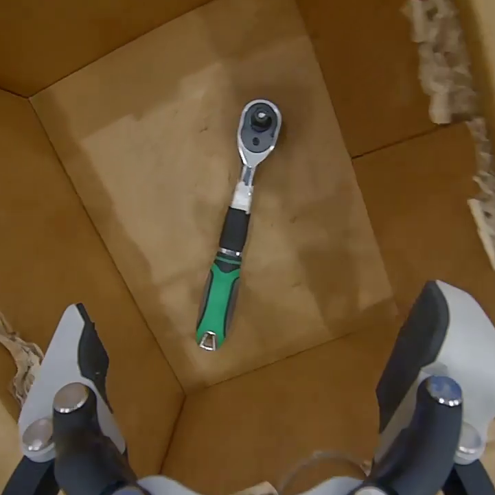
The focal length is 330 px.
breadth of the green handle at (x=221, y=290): 2.9 centimetres
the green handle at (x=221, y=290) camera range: 28.9 centimetres
